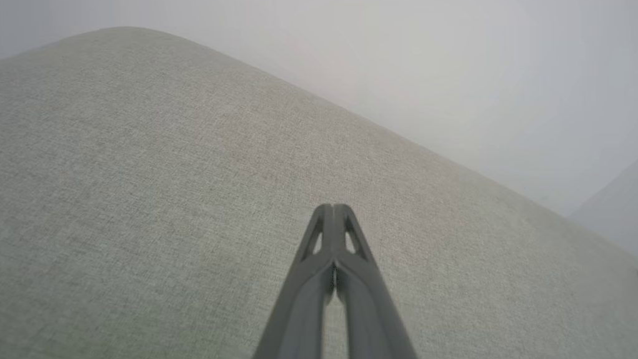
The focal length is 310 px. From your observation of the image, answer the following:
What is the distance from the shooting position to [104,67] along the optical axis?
293 millimetres

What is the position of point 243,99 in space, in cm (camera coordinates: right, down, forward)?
(-7.8, -8.2, 31.9)

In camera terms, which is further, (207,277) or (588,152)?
(588,152)

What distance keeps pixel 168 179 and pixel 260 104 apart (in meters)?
0.136

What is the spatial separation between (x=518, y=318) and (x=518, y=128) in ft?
1.690

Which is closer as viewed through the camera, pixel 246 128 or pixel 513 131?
pixel 246 128

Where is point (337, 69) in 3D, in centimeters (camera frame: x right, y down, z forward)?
(3.4, -21.5, 59.2)

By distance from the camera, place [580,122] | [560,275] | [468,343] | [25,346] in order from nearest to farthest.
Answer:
[25,346], [468,343], [560,275], [580,122]

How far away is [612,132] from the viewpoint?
0.599 m

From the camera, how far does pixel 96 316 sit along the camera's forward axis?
15.4cm

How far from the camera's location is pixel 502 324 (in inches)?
9.04

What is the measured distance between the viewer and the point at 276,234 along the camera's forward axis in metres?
0.217

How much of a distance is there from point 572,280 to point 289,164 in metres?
0.309

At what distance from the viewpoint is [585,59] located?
1.701ft

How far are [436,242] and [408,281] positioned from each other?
5.5 cm

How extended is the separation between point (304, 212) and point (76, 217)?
140mm

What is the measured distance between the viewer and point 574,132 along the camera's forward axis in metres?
0.610

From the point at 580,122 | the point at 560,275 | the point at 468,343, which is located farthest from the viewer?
the point at 580,122

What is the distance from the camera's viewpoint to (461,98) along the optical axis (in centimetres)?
59.8

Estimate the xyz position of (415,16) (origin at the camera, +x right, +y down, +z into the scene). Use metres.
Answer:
(0.169, -0.286, 0.516)

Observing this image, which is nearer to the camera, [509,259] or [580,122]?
[509,259]

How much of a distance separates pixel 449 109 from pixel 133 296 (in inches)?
24.16

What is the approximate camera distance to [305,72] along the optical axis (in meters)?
0.605
